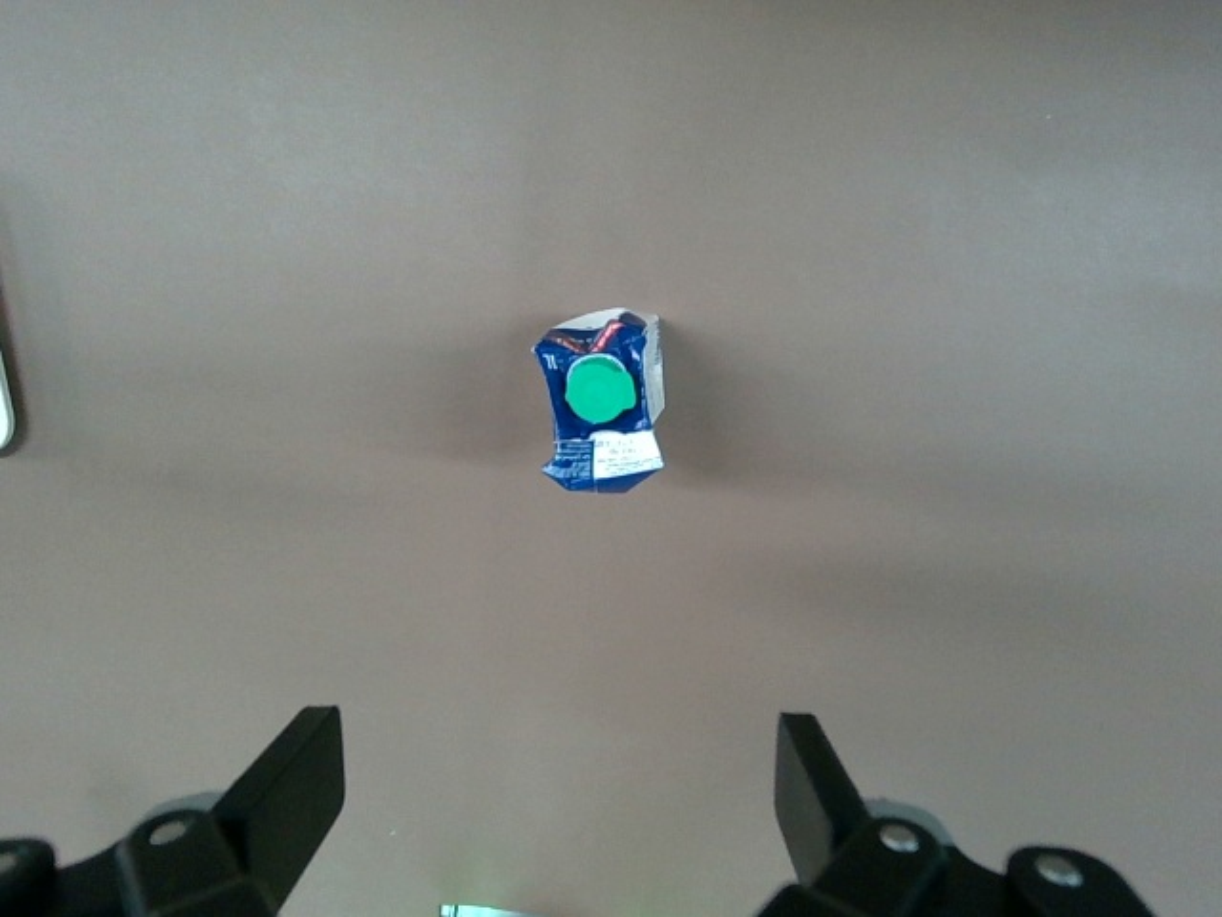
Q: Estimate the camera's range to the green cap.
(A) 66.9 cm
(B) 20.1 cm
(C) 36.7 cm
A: (C) 36.7 cm
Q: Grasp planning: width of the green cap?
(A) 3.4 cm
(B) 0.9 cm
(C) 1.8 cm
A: (A) 3.4 cm
